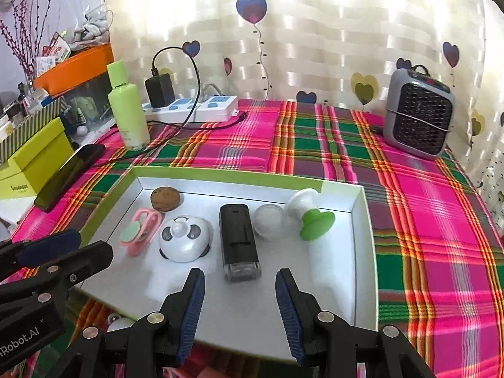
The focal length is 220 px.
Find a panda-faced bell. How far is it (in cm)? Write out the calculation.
Location: (184, 243)
Edge pixels: (181, 262), (189, 215)
Size in the image = √((189 - 181)² + (262 - 215)²) = 48 px
Physical size ≈ 4.0 cm
Depth = focal length × physical size / size in the image = 220 × 4.0 / 48 = 18.3 cm
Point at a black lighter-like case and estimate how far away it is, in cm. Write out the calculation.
Location: (238, 246)
Edge pixels: (221, 245), (254, 239)
Size in the image = √((254 - 221)² + (245 - 239)²) = 34 px
Physical size ≈ 2.6 cm
Depth = focal length × physical size / size in the image = 220 × 2.6 / 34 = 16.8 cm
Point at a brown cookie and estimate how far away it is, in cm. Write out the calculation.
Location: (165, 198)
Edge pixels: (163, 186), (169, 211)
Size in the image = √((169 - 163)² + (211 - 186)²) = 26 px
Physical size ≈ 2.5 cm
Depth = focal length × physical size / size in the image = 220 × 2.5 / 26 = 21.2 cm
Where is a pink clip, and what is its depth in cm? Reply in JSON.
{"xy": [140, 233], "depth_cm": 18.4}
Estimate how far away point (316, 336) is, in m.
0.069
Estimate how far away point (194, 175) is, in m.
0.217
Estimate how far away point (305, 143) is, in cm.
29.3
